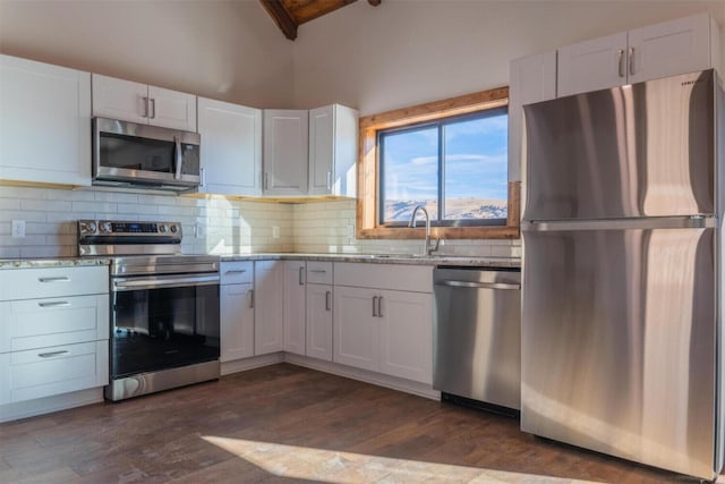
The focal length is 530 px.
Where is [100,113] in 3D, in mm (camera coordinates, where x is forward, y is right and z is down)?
(3383, -1678, -819)

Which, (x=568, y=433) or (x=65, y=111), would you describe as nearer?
(x=568, y=433)

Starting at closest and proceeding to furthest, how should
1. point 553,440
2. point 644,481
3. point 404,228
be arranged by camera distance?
point 644,481 → point 553,440 → point 404,228

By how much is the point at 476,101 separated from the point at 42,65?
9.03 ft

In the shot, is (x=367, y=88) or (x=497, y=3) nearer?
(x=497, y=3)

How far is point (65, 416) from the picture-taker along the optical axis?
294 centimetres

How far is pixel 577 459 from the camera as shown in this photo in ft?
7.88

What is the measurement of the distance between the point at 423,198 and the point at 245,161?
1448 mm

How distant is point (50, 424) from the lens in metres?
2.81

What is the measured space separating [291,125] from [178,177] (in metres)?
1.10

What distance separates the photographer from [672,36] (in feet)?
8.36

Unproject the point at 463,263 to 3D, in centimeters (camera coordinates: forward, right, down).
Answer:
(301, 58, 12)

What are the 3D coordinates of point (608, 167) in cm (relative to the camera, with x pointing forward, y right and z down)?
(233, 109, -33)

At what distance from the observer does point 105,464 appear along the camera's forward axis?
2.31 m

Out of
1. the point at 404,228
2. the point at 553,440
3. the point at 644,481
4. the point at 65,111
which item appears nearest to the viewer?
the point at 644,481

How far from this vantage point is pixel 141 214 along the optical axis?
3871mm

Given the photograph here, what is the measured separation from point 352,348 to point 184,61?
2.62 meters

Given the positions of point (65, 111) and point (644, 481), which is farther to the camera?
point (65, 111)

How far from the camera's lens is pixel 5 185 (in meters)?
3.27

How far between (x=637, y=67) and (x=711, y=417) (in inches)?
65.3

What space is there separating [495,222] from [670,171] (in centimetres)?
157

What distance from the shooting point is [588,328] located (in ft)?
7.86

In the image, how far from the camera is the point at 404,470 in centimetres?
226
